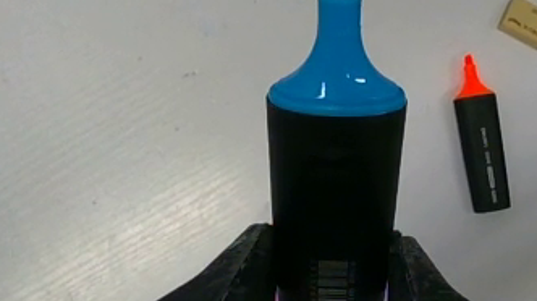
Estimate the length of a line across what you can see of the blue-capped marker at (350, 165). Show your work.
Real span ~ 2.6 cm
Opposite edges: (270, 165), (398, 165)
Apparent span = 398 - 270 = 128 px
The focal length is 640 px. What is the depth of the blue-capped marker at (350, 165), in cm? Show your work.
Depth = focal length * real span / apparent span = 640 * 2.6 / 128 = 13.0 cm
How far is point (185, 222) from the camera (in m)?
0.380
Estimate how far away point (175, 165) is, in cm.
38.2
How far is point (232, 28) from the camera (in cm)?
39.3
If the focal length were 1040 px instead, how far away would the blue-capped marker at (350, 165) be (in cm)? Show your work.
Depth = focal length * real span / apparent span = 1040 * 2.6 / 128 = 21.1 cm
